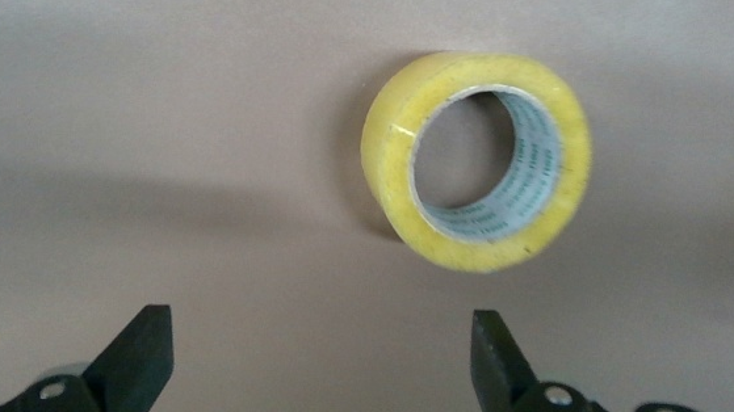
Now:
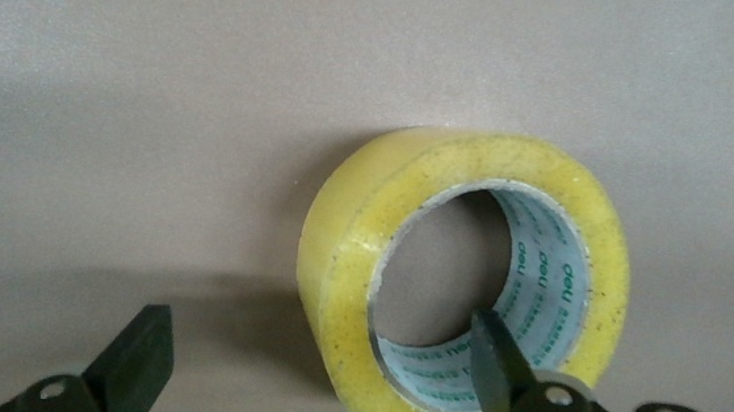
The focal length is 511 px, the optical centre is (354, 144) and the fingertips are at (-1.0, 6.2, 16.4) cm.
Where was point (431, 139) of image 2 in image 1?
[458, 56]
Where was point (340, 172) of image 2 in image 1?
[396, 78]
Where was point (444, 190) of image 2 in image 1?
[464, 89]
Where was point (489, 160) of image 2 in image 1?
[495, 71]
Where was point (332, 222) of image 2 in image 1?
[389, 108]
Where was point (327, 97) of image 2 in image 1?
[388, 26]
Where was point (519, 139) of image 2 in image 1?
[517, 59]
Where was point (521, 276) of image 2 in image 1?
[519, 162]
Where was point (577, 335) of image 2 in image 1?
[550, 196]
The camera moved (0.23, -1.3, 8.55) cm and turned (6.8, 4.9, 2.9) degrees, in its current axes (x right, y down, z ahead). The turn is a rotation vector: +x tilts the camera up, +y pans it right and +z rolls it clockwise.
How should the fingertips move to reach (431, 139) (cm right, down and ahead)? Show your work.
In image 1: (458, 56)
Lens distortion: small
Without the rotation = (458, 56) rotated by (-6.8, -4.9, -2.9) degrees = (409, 114)
Shift in y = 114 - 139 = -25 px
Pixels from centre = 114 - 144 = -30 px
Depth = (focal length * move down - pixels from centre * move ahead) / shift = (511 * (-1.3) - (-30) * 8.55) / (-25) = (-664.3 - (-256.5)) / (-25) = -407.8 / (-25) = 16.3 cm
Right of the camera = (x - centre x) * depth / focal length = (431 - 354) * 16.3 / 511 = 2.5 cm
Down from the camera = (y - centre y) * depth / focal length = (139 - 144) * 16.3 / 511 = -0.2 cm
From the fingertips = (right, down, depth) - fingertips = (2.5, -0.2, 16.3) - (-1.0, 6.2, 16.4) = (3.5, -6.4, -0.1) cm
Between the fingers? no
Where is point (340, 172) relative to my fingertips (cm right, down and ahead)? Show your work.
In image 1: (396, 78)
Lens distortion: small
Without the rotation = (396, 78) rotated by (-6.8, -4.9, -2.9) degrees = (350, 138)
Shift in y = 138 - 172 = -34 px
Pixels from centre = 138 - 144 = -6 px
Depth = (focal length * move down - pixels from centre * move ahead) / shift = (511 * (-1.3) - (-6) * 8.55) / (-34) = (-664.3 - (-51.3)) / (-34) = -613 / (-34) = 18.0 cm
Right of the camera = (x - centre x) * depth / focal length = (340 - 354) * 18.0 / 511 = -0.5 cm
Down from the camera = (y - centre y) * depth / focal length = (172 - 144) * 18.0 / 511 = 1.0 cm
From the fingertips = (right, down, depth) - fingertips = (-0.5, 1.0, 18.0) - (-1.0, 6.2, 16.4) = (0.5, -5.2, 1.6) cm
Between the fingers? no
